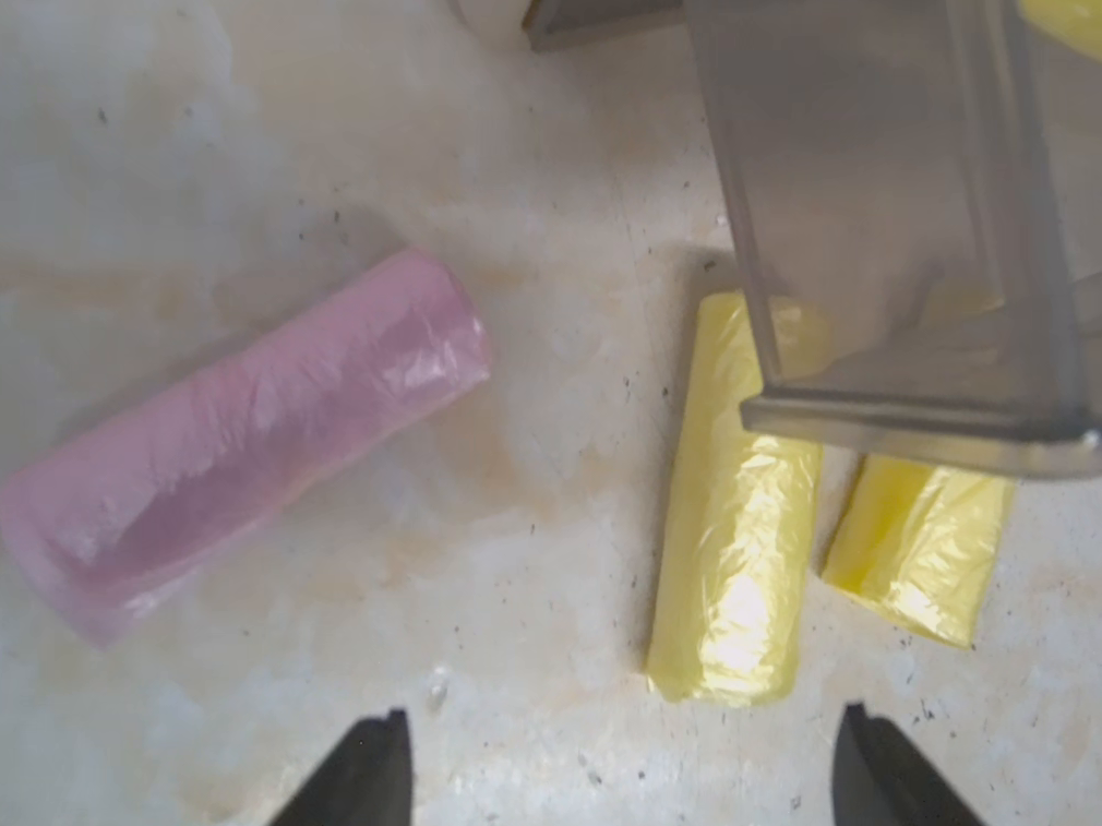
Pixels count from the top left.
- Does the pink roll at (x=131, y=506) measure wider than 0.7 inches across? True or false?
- true
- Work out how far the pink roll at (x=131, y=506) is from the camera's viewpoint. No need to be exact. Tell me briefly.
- 6 inches.
